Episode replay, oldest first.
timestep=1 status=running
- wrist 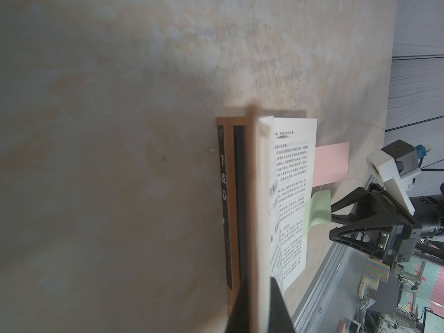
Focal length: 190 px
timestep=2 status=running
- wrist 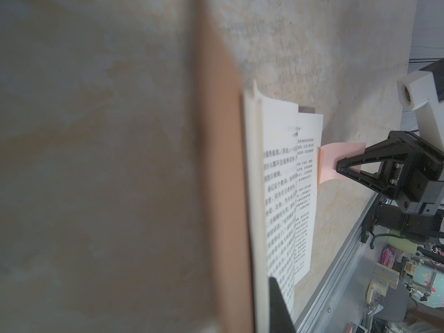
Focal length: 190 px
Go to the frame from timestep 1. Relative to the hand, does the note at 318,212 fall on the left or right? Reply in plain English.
Right, I think.
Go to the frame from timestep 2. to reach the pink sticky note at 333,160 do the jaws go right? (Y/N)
Y
